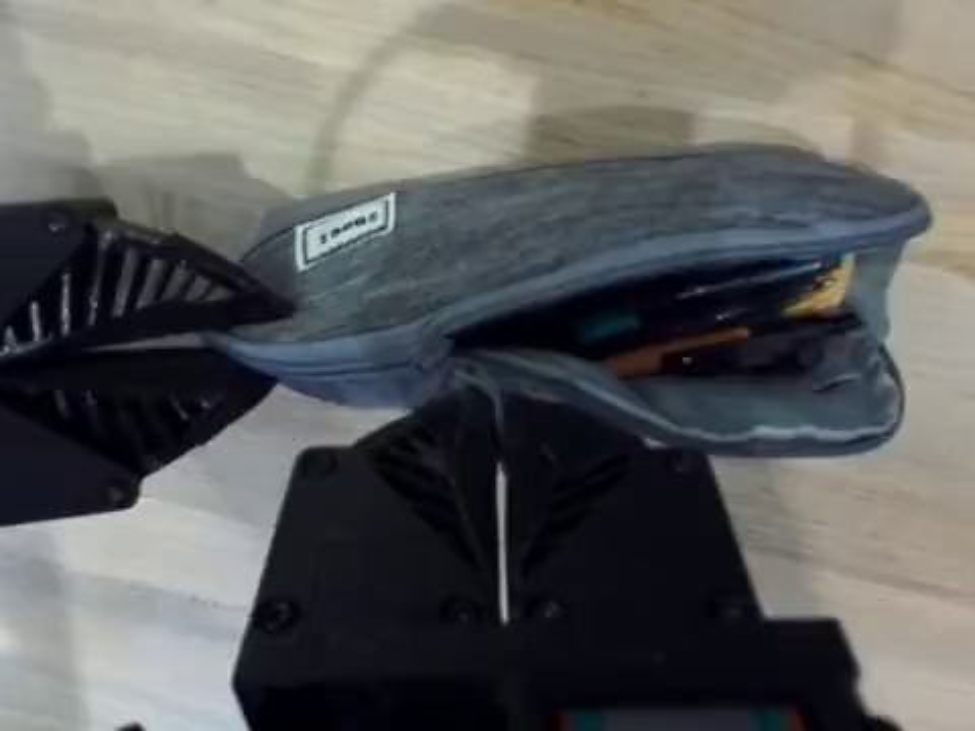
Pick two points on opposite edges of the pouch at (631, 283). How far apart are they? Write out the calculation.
Real span ≈ 22.2 cm
Opposite edges: (258, 234), (886, 318)
Span in pixels = √((886 − 258)² + (318 − 234)²) = 634 px
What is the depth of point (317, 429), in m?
0.32
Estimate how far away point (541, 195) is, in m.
0.23
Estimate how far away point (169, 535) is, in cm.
33.6
